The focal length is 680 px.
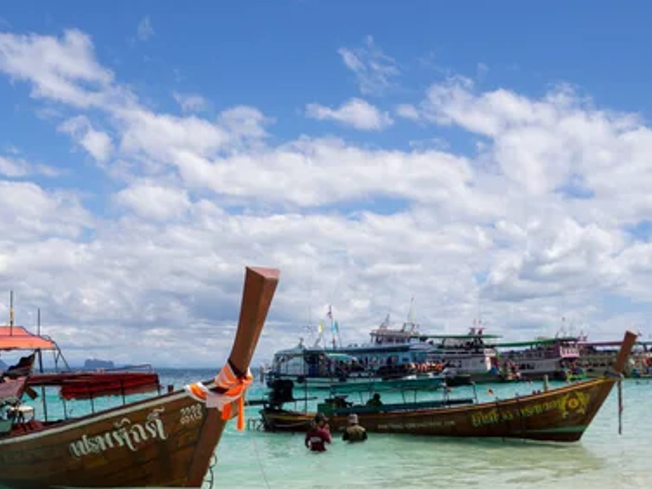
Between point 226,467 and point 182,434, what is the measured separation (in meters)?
9.80

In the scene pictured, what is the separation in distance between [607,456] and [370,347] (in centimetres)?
4872

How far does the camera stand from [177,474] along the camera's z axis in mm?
10805

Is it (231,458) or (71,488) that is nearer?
(71,488)

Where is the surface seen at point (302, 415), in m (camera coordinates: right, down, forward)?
(-1.05, 7.61, 29.63)

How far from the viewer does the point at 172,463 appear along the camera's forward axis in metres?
10.8

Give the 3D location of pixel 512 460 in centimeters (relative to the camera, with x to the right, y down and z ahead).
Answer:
(550, 643, 2023)

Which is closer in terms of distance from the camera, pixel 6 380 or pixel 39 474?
pixel 39 474

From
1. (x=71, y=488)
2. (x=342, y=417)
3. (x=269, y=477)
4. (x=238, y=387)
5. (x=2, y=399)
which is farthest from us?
(x=342, y=417)

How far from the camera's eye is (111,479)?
37.3 feet

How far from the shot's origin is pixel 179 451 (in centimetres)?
1070

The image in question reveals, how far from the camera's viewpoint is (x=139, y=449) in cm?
1091

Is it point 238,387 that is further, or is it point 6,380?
point 6,380

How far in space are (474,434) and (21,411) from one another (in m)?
15.7

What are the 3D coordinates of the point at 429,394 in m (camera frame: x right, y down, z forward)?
(9.92, 14.62, 65.78)

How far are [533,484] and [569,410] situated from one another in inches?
325

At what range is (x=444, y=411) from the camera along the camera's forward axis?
82.8ft

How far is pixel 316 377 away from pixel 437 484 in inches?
2237

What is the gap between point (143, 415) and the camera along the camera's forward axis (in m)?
10.7

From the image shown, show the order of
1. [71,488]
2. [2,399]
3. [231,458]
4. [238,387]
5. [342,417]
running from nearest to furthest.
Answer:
[238,387] < [71,488] < [2,399] < [231,458] < [342,417]

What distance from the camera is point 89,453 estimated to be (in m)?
11.4

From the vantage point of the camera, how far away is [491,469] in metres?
18.6

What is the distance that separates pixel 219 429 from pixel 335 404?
65.3ft
